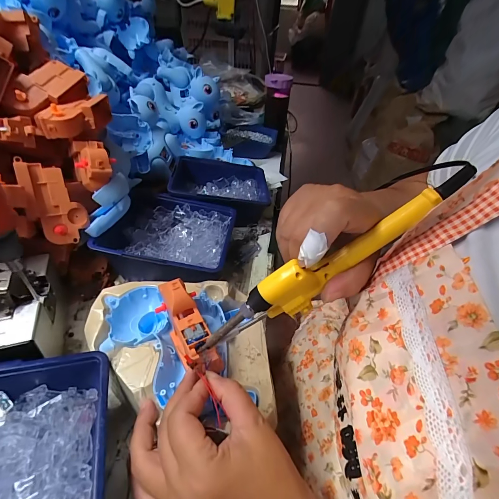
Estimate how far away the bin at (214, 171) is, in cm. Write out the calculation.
Opposite edges: (177, 161), (268, 206)
True size: about 18.5 cm
Size in the image = sqrt((268 - 177)^2 + (206 - 161)^2) = 102 px
Focal length: about 290 px
Distance from the camera = focal length * true size / size in the image = 290 * 18.5 / 102 = 52.6 cm
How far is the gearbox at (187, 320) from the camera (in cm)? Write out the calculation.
Opposite edges: (177, 278), (217, 373)
True size: about 9.3 cm
Size in the image = sqrt((217 - 177)^2 + (373 - 278)^2) = 103 px
Distance from the camera = focal length * true size / size in the image = 290 * 9.3 / 103 = 26.2 cm
